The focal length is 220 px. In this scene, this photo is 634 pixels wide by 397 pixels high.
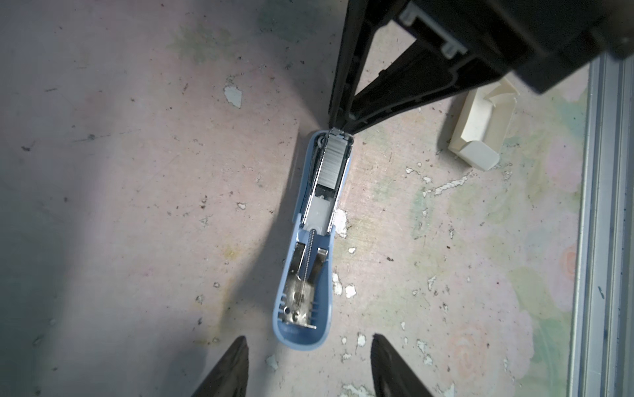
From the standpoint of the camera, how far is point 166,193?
0.395ft

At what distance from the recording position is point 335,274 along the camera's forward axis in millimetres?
142

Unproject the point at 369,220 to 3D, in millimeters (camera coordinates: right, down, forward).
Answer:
(40, 3, 149)

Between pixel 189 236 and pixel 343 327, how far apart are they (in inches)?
4.17

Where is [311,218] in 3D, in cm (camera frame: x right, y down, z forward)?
(0.1, 0.1, 13.3)

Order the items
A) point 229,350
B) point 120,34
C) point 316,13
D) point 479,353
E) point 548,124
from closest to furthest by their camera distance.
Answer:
1. point 229,350
2. point 120,34
3. point 316,13
4. point 479,353
5. point 548,124

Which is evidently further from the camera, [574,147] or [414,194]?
[574,147]

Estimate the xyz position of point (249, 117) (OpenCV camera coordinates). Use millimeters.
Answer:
(-36, -55, 133)

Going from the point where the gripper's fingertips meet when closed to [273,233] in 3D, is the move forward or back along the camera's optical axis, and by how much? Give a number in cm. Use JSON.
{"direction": "forward", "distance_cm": 3.9}

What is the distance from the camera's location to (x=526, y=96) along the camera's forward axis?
19.1 cm

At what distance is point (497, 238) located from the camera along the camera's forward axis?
0.176 metres

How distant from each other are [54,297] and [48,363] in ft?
0.095

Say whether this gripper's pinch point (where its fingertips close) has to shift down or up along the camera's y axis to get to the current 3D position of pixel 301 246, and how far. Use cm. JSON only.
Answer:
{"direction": "up", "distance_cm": 3.4}

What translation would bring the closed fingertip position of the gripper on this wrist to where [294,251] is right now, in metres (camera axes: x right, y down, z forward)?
(-0.008, -0.032, 0.033)

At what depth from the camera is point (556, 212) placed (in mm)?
193

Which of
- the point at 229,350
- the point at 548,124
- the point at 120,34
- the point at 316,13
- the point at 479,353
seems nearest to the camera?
the point at 229,350

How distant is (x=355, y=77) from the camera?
100 mm

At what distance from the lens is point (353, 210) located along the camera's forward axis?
0.146 metres

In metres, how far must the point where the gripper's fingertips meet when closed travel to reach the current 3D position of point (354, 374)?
0.072

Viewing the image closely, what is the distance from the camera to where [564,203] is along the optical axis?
196 mm

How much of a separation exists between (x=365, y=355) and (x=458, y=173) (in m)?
0.140

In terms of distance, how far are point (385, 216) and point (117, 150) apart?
0.160 meters

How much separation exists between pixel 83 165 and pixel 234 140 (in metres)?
0.074

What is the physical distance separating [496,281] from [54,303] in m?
0.278

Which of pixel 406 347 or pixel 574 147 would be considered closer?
pixel 406 347

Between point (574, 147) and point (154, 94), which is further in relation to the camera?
point (574, 147)

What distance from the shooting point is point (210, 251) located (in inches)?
4.90
